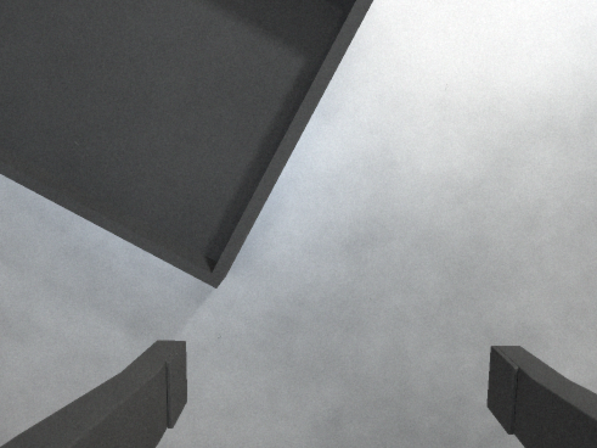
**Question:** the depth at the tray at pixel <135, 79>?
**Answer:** 269mm

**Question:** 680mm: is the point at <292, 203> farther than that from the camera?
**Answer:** No

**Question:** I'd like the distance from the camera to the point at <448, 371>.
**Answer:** 285mm

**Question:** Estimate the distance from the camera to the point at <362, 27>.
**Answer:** 267mm

